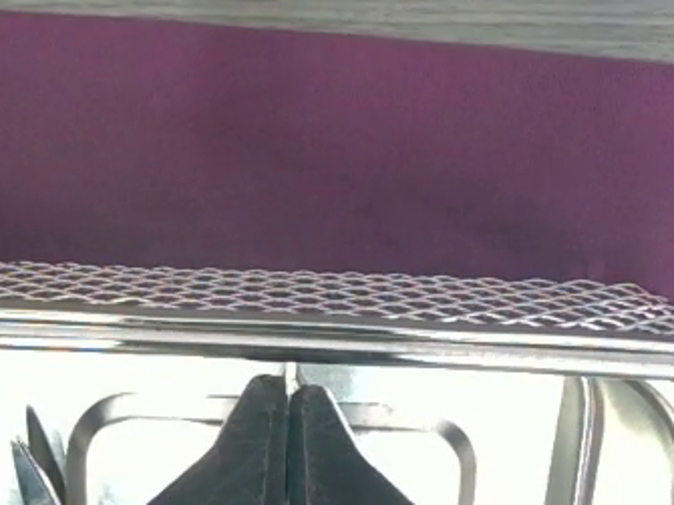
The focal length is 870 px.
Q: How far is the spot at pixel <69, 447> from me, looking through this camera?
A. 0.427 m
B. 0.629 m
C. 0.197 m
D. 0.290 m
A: C. 0.197 m
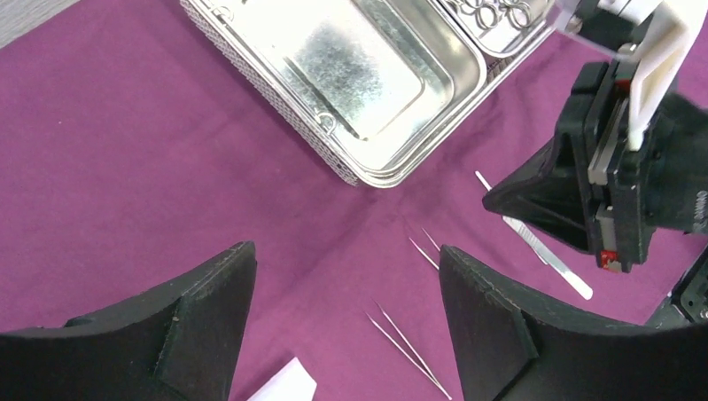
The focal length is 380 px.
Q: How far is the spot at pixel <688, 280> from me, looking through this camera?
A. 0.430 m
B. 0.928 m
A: A. 0.430 m
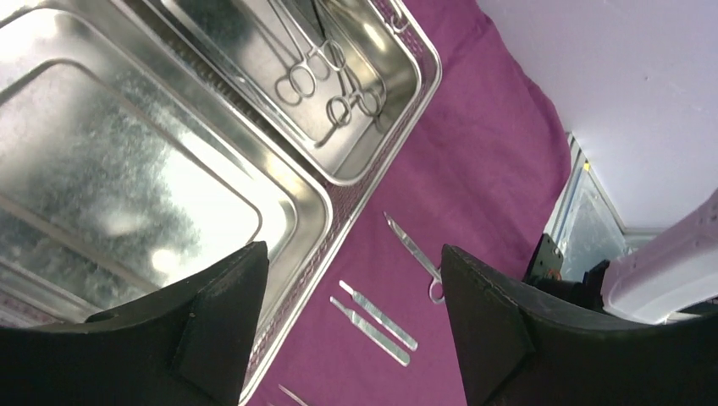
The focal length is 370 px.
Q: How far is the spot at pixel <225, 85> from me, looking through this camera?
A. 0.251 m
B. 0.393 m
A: A. 0.251 m
